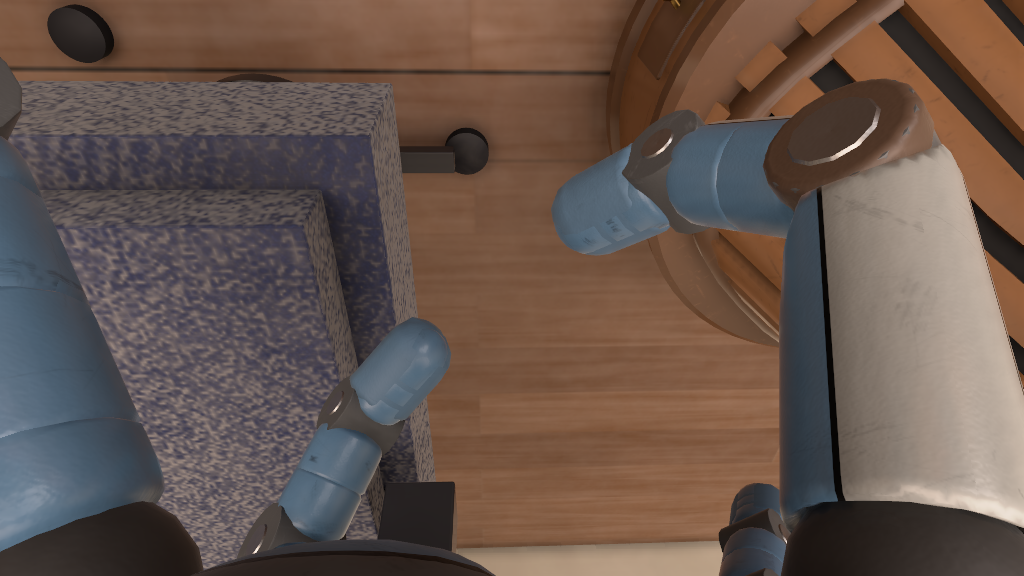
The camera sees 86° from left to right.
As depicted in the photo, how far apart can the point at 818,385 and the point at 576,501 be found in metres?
1.573

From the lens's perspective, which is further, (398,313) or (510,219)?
(510,219)

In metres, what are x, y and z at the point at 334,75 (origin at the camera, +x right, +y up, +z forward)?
(-0.261, 0.313, 0.817)

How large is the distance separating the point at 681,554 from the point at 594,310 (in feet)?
3.202

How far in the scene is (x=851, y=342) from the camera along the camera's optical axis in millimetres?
61

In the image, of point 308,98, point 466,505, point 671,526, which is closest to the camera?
point 308,98

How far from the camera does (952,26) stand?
47.7cm

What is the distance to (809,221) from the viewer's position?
0.076m

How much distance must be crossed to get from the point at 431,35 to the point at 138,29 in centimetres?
40.4

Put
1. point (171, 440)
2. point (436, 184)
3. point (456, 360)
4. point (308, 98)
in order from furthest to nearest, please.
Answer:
point (456, 360)
point (436, 184)
point (171, 440)
point (308, 98)

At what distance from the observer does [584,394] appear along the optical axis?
1.258 meters

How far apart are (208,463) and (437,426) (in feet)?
3.107

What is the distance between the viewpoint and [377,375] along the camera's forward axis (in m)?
0.163

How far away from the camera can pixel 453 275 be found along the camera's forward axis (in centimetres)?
104.4

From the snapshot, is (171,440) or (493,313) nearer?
(171,440)

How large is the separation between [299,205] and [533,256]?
752 millimetres

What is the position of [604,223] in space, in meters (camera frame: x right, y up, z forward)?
(0.022, 0.015, 0.130)

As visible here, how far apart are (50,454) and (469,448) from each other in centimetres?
136.7

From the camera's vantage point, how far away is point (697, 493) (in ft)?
4.984

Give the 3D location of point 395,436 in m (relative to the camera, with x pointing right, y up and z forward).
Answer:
(-0.036, -0.046, 0.170)

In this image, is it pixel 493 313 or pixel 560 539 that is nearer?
pixel 493 313

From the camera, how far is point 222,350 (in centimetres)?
32.0

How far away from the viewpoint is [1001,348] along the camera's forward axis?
0.058m
